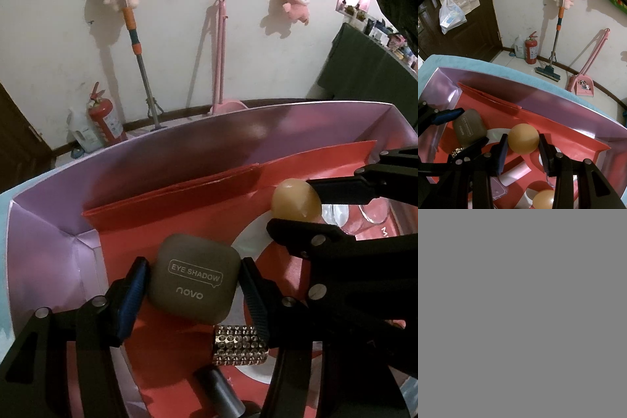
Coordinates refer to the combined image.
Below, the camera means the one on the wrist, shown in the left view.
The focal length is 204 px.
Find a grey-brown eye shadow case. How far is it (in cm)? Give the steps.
Pixel: (194, 280)
Edges: (151, 267), (236, 289)
Span in pixels = √((236 − 151)² + (289 − 267)²) = 88 px
True span ≈ 4.6 cm
Depth = focal length × true span / span in pixels = 204 × 4.6 / 88 = 10.7 cm
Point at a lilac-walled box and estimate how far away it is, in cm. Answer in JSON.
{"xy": [40, 230], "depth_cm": 10.1}
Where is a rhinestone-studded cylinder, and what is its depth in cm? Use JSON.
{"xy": [241, 345], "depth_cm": 8.7}
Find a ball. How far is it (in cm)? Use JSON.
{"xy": [296, 201], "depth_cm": 11.5}
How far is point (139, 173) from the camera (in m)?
0.104
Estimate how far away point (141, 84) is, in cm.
85.6
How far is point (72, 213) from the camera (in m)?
0.109
